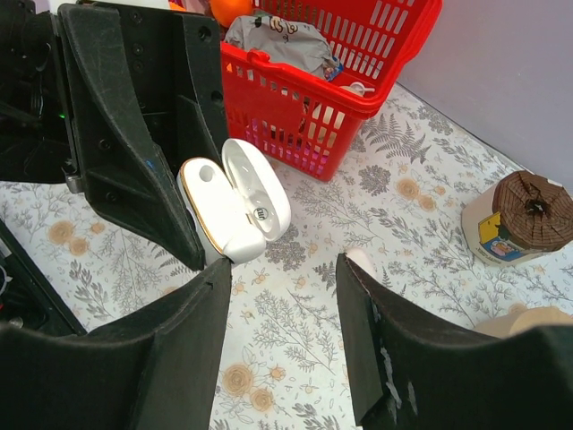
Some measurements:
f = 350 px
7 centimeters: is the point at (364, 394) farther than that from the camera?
yes
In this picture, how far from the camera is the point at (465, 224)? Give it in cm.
57.6 centimeters
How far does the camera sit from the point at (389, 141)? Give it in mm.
655 millimeters
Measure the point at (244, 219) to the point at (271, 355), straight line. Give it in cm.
38.2 centimeters
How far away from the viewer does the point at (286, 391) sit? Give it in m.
0.477 meters
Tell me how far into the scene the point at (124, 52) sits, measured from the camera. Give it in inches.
6.2 inches
